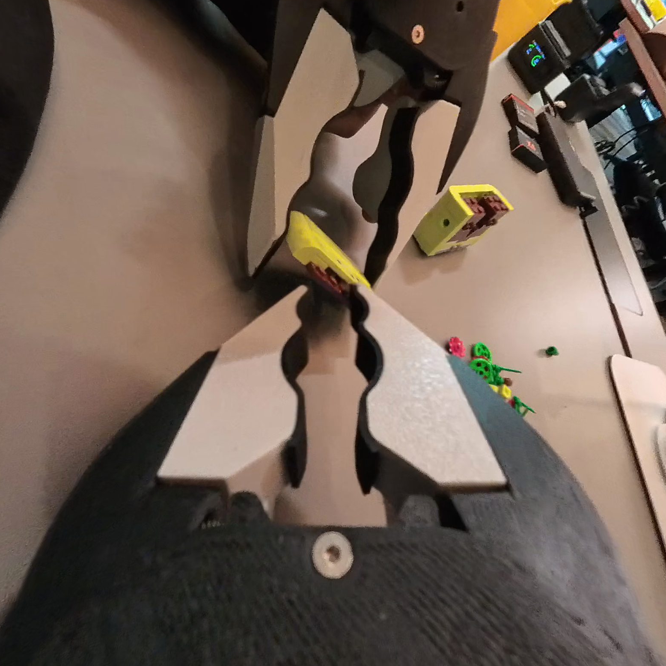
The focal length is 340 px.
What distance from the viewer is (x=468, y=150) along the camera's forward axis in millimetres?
337

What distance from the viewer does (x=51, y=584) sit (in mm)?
52

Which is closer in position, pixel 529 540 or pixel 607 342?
pixel 529 540

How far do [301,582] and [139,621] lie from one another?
21 mm

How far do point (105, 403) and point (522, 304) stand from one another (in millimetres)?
313

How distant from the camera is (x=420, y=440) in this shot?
0.072 metres

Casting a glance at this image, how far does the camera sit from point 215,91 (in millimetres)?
189

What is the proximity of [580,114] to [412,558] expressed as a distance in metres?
0.748

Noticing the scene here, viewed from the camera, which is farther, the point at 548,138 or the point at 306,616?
the point at 548,138

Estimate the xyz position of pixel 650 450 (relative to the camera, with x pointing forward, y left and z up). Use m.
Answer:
(0.349, -0.316, -0.116)

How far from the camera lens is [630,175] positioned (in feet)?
5.375

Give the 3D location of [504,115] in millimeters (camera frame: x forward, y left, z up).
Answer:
(420, -217, 276)

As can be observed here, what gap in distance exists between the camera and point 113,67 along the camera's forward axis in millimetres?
160

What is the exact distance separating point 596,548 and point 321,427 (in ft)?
0.398

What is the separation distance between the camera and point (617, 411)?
0.345 meters

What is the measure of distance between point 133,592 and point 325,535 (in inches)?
1.04

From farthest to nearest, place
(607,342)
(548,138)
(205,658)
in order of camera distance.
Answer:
(548,138)
(607,342)
(205,658)

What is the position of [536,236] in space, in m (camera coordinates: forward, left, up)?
(0.365, -0.220, 0.106)

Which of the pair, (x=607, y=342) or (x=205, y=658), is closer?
(x=205, y=658)

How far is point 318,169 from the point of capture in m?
0.216

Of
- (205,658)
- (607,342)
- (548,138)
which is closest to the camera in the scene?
(205,658)

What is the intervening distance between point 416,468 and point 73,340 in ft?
0.410

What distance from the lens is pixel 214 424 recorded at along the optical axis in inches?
2.96
